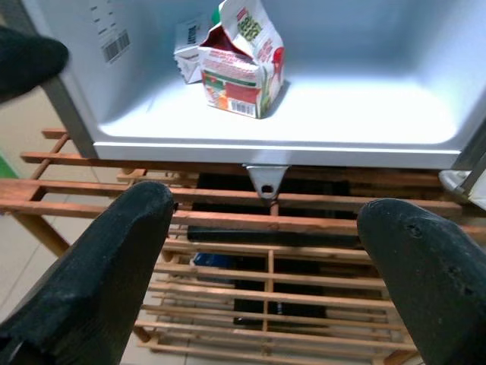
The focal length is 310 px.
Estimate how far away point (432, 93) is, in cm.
30.9
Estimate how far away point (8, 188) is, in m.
0.313
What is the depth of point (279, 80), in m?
0.327
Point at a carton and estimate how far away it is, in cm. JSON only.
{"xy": [241, 52], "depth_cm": 27.8}
